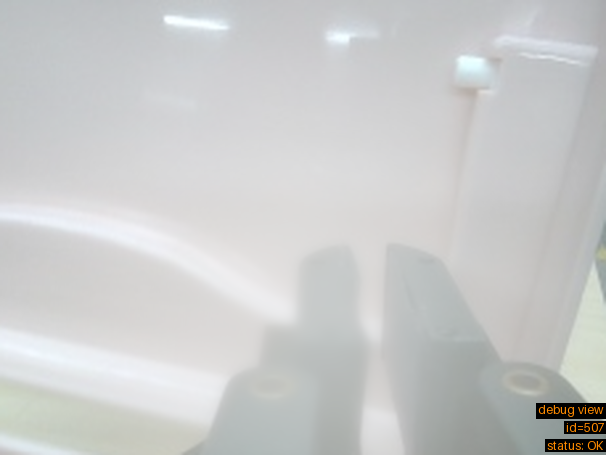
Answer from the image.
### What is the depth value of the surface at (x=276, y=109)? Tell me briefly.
Its depth is about 12.8 centimetres.

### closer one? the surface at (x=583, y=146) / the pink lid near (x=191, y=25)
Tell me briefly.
The surface at (x=583, y=146) is nearer the lens.

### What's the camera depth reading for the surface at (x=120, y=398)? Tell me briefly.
I'd say 14.4 centimetres.

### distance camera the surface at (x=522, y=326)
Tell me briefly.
11.6 centimetres.

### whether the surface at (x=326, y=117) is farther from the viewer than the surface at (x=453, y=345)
Yep.

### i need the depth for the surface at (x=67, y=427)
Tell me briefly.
26.3 centimetres from the camera.

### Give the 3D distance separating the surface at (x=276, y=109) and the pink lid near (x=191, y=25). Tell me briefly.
2.6 centimetres

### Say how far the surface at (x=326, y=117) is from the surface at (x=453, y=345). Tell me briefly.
I get 6.6 centimetres.

